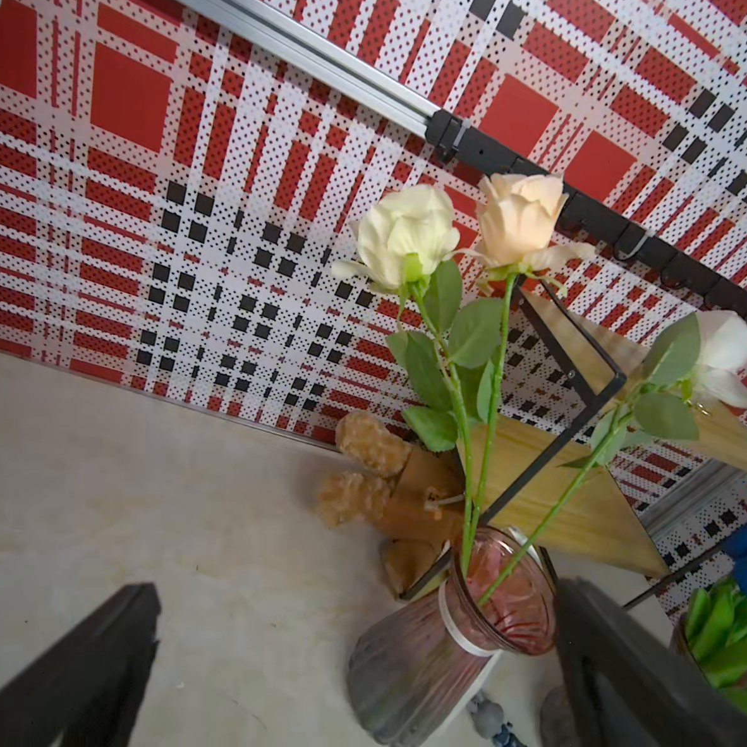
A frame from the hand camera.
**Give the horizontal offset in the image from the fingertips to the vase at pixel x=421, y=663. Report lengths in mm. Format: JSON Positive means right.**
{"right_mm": 58}

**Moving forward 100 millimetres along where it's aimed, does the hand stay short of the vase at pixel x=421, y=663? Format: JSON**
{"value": true}

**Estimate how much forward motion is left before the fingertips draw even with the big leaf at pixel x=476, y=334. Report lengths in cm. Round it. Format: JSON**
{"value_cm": 18}

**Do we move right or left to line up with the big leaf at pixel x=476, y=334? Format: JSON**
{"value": "right"}

